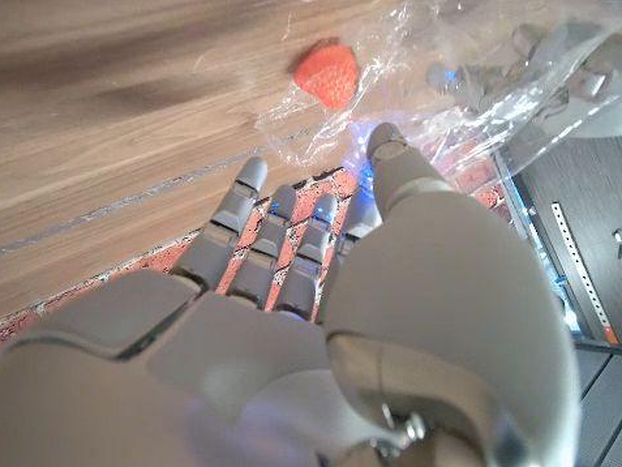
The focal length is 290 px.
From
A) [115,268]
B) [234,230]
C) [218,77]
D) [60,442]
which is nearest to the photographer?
[60,442]

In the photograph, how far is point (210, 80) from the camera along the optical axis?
19.9 cm

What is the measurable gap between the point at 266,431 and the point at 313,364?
1.6cm

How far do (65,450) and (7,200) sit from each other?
251mm

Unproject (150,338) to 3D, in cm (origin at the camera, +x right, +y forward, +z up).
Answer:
(-3.5, 6.3, -2.1)

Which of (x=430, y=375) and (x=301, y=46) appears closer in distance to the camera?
(x=430, y=375)

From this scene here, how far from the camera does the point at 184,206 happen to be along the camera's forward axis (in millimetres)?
428

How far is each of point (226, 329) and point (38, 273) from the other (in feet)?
1.519

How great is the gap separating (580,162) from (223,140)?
2.068 meters

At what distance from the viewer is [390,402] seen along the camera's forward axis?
0.054 metres

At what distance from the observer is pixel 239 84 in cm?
21.9

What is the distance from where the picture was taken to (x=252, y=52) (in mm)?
194

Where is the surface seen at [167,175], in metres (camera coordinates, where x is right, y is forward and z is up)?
(-0.147, 0.301, 0.055)

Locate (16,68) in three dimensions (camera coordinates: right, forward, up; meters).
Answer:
(-0.128, 0.130, 0.066)

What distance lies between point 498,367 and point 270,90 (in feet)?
0.819

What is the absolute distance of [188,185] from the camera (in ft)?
1.174

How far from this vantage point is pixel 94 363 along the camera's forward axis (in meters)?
0.054

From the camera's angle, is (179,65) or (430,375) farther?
(179,65)

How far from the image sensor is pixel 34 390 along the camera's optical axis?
0.159ft

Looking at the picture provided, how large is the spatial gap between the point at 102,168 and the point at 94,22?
0.132 meters

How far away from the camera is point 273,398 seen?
0.192ft

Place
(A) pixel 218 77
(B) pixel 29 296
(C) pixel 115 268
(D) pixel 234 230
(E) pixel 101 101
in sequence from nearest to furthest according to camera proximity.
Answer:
(D) pixel 234 230, (E) pixel 101 101, (A) pixel 218 77, (B) pixel 29 296, (C) pixel 115 268
